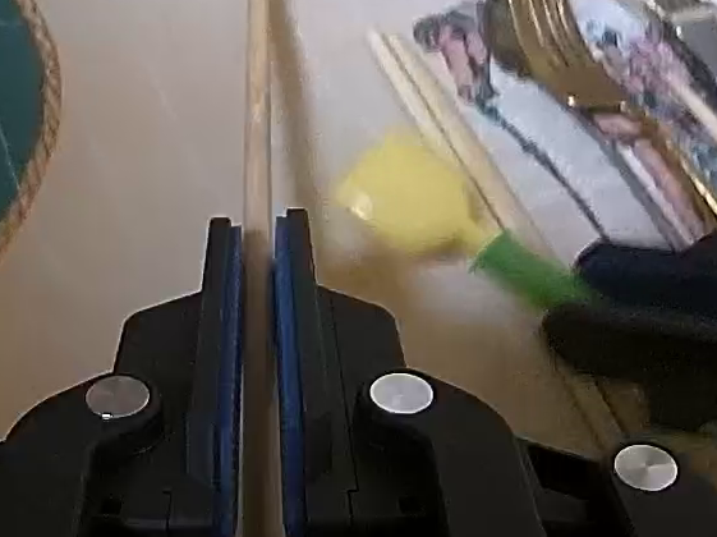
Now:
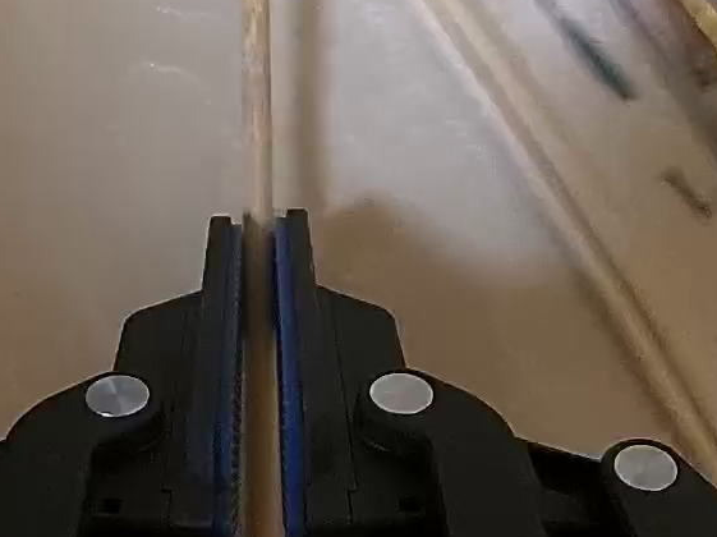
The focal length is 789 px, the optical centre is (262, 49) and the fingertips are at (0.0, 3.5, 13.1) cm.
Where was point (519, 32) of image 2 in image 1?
[565, 249]
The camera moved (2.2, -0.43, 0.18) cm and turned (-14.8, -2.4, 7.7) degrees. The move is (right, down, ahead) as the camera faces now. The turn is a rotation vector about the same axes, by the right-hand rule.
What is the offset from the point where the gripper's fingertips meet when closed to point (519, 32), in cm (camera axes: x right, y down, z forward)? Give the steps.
Match in image 1: (565, 249)
Lens distortion: too large to triangulate
Depth ≈ 15.9 cm
Right of the camera ≈ 5.4 cm
Down from the camera ≈ -0.4 cm
From the fingertips = (right, down, depth) - fingertips = (5.4, -0.4, 15.9) - (0.0, 3.5, 13.1) = (5.4, -3.9, 2.8) cm
If I closed now, would that point be between the fingertips? no
